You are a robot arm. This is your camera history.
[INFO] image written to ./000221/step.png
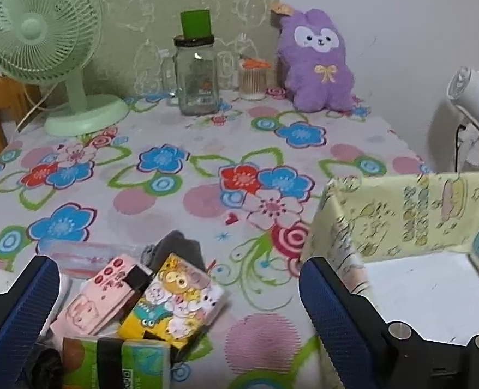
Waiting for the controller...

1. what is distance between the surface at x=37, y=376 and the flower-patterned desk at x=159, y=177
30.0 cm.
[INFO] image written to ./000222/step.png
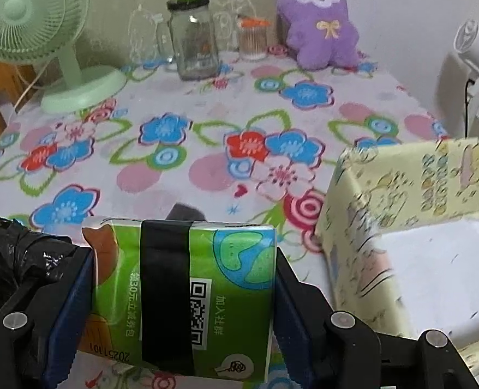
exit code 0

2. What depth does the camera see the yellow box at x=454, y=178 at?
23.7 cm.
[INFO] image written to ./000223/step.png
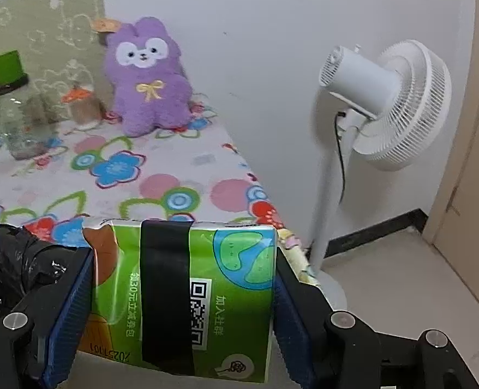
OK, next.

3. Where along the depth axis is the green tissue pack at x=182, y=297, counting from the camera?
10.2 cm.
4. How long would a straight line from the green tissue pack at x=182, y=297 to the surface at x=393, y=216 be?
129.4 cm.
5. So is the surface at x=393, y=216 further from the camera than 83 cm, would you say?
Yes.
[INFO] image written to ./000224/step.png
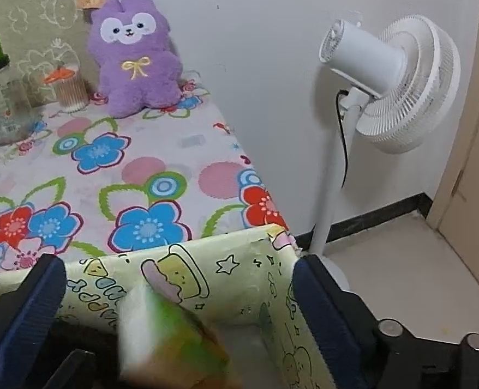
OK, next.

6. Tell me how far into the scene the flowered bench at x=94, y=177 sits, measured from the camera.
37.8 cm.
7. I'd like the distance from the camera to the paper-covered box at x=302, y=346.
14.8 cm.
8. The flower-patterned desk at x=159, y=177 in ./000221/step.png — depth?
42.7 cm.
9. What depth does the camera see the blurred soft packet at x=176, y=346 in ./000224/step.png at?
16.2 cm.
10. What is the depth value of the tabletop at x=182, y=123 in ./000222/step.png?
44.8 cm.
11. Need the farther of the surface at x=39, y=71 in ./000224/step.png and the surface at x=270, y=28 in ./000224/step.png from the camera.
The surface at x=270, y=28 in ./000224/step.png.
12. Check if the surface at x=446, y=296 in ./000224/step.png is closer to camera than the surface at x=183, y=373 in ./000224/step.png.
No.
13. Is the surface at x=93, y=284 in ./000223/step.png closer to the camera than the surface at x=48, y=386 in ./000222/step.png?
No.
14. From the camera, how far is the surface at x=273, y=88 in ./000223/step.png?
73.4 cm.
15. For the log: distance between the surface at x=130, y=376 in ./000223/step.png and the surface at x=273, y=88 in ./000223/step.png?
65.6 cm.
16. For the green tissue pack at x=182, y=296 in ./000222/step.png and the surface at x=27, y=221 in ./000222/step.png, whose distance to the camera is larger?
The surface at x=27, y=221 in ./000222/step.png.
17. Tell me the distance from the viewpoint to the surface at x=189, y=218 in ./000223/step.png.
37.8 cm.
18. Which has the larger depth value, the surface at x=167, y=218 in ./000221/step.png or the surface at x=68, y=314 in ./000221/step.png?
The surface at x=167, y=218 in ./000221/step.png.
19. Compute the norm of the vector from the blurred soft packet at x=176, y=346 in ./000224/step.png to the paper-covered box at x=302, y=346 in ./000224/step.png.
6.5 cm.
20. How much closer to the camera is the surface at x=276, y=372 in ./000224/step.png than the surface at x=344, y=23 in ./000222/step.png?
32.2 cm.
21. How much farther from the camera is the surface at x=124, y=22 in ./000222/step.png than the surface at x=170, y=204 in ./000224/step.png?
24.5 cm.
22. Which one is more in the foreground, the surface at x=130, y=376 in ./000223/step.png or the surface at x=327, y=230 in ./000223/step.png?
The surface at x=130, y=376 in ./000223/step.png.
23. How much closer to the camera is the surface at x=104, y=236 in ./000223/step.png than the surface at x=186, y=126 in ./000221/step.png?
44.4 cm.
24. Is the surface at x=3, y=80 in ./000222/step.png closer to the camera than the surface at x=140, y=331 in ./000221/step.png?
No.
